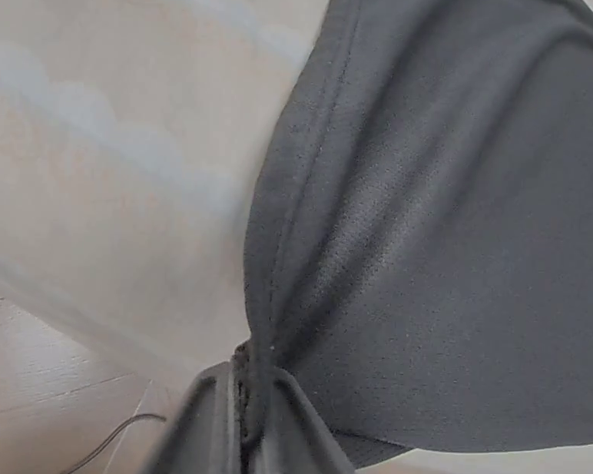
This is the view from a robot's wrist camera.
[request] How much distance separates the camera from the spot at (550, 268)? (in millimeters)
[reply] About 206 mm.
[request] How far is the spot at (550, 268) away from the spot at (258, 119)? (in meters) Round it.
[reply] About 0.18 m.
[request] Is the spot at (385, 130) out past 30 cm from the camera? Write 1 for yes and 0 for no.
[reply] 0
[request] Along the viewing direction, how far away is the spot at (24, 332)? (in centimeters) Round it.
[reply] About 45 cm.
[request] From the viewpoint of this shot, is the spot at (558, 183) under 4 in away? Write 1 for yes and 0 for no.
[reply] 0
